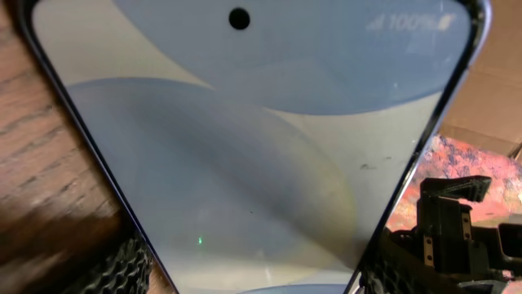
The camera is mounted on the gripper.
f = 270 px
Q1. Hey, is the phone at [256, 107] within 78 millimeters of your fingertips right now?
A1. yes

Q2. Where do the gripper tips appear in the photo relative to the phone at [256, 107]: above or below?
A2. below

